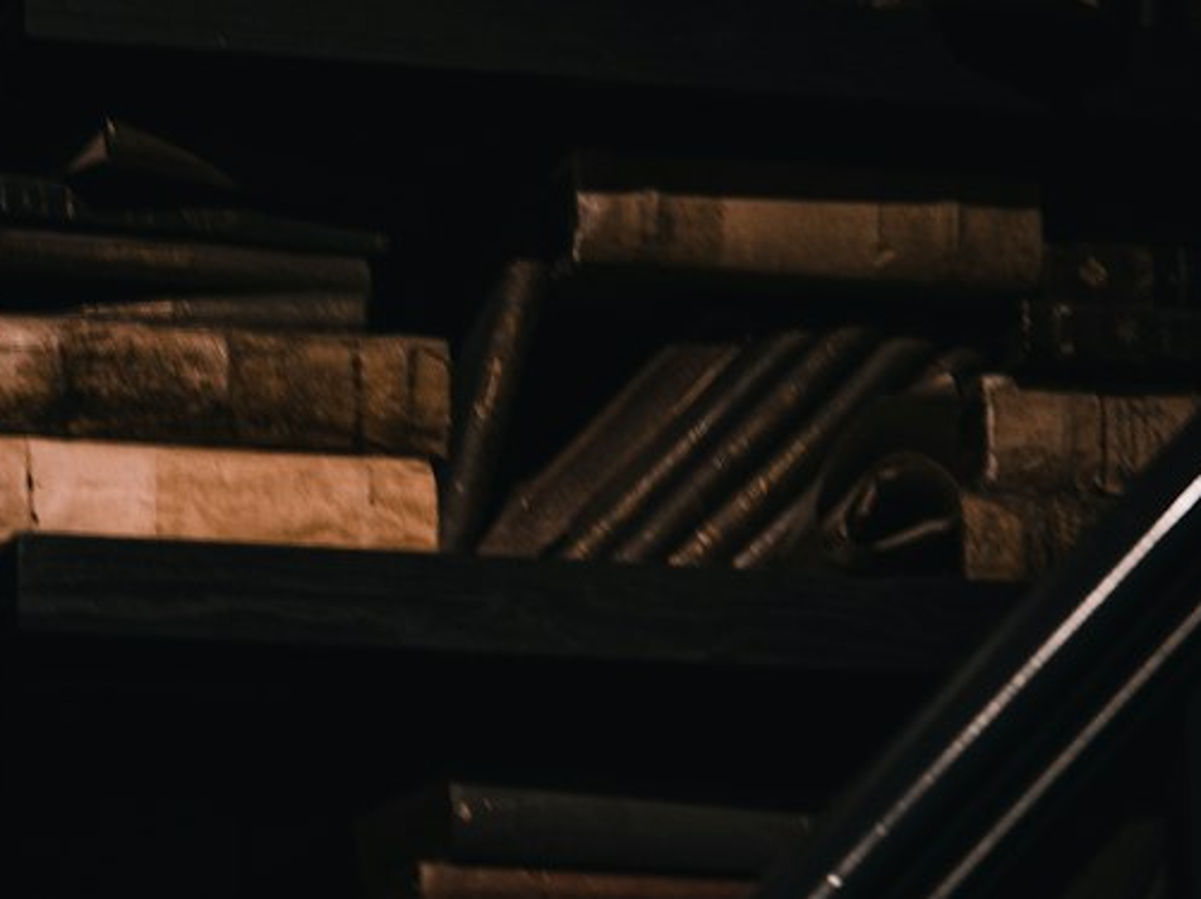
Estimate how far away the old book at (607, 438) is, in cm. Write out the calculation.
Endpoints: (506, 559), (727, 343)
Physical size ≈ 17.7 cm
Size in pixels = √((727 - 506)² + (559 - 343)²) = 309 px
Focal length ≈ 4290 px
Depth = focal length · physical size / size in pixels = 4290 · 17.7 / 309 = 245.7 cm
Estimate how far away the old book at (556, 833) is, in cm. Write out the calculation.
Endpoints: (362, 825), (801, 839)
Physical size ≈ 24.3 cm
Size in pixels = √((801 - 362)² + (839 - 825)²) = 439 px
Depth = focal length · physical size / size in pixels = 4290 · 24.3 / 439 = 237.5 cm
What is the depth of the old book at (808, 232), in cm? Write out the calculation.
Endpoints: (571, 232), (1044, 250)
Physical size ≈ 27.6 cm
Size in pixels = √((1044 - 571)² + (250 - 232)²) = 473 px
Depth = focal length · physical size / size in pixels = 4290 · 27.6 / 473 = 250.3 cm
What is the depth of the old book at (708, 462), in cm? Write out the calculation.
Endpoints: (854, 330), (633, 567)
Physical size ≈ 18.6 cm
Size in pixels = √((854 - 633)² + (567 - 330)²) = 324 px
Depth = focal length · physical size / size in pixels = 4290 · 18.6 / 324 = 246.3 cm
